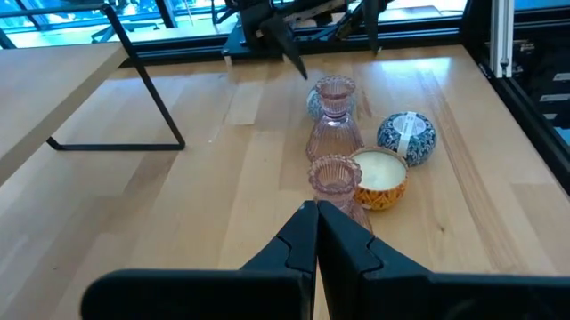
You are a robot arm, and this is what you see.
<question>Is the arm lined up on the blue ball near x=405, y=138, give or take 5cm?</question>
<answer>no</answer>
<question>How far are the tips of the gripper jaws from the candle bowl near x=379, y=179? Roughly is fine.</question>
<answer>about 18cm</answer>
<question>distance camera the blue ball near x=405, y=138
Roughly is fine.</question>
<answer>about 30cm</answer>
